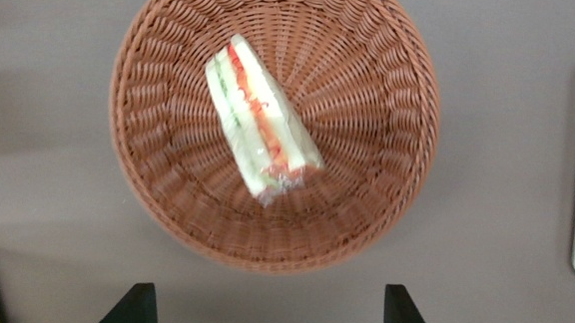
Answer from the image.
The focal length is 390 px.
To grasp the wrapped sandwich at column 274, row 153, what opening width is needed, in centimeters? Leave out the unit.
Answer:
5.7
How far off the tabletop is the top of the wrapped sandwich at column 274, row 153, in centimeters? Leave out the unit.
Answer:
12.9
